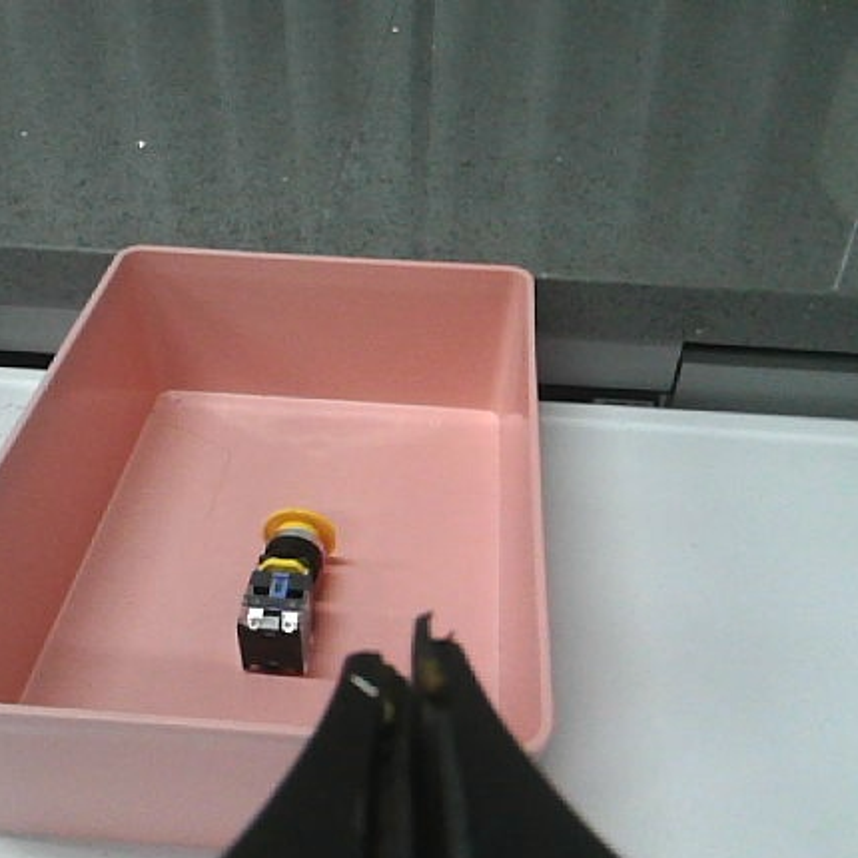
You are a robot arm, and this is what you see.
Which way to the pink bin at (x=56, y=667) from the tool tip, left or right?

Left

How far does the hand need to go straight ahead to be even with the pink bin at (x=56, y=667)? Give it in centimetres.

30.3 cm

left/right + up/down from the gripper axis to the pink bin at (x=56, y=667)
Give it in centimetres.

Left: 16.2 cm / down: 18.7 cm

